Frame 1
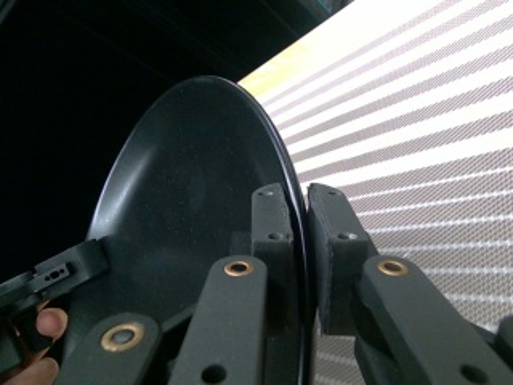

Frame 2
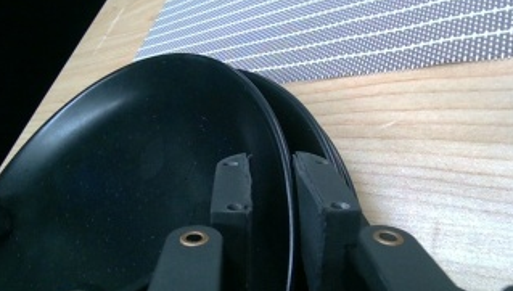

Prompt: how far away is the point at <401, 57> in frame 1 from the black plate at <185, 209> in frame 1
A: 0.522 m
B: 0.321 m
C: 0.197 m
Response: C

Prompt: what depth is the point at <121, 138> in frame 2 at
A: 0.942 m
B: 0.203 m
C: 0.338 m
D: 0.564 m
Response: B

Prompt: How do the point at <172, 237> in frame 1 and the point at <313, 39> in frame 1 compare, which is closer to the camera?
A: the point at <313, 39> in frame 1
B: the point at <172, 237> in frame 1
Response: B

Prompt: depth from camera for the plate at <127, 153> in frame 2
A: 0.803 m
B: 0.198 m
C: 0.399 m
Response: B

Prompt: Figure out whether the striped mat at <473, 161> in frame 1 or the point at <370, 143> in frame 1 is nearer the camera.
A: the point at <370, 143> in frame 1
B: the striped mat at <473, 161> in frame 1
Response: B

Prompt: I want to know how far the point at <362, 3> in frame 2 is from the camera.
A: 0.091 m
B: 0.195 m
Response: B

